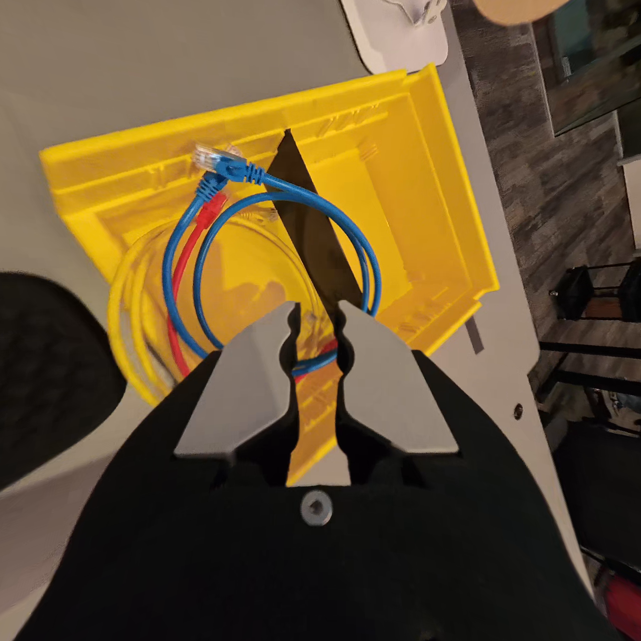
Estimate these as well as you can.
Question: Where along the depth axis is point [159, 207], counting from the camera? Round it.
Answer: 8 inches

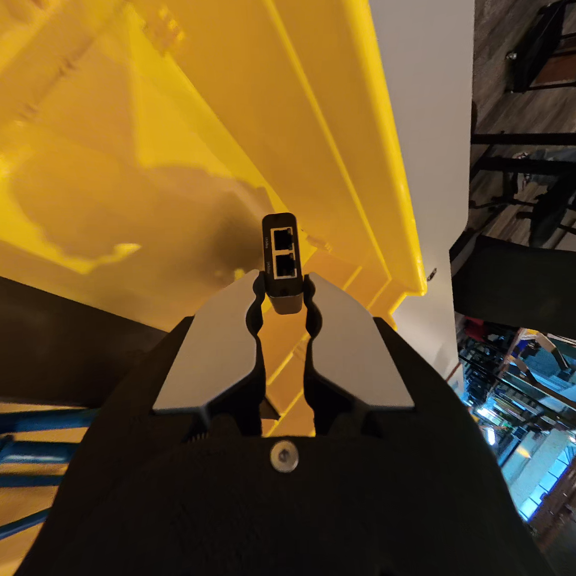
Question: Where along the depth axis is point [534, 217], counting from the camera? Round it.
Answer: 75 inches

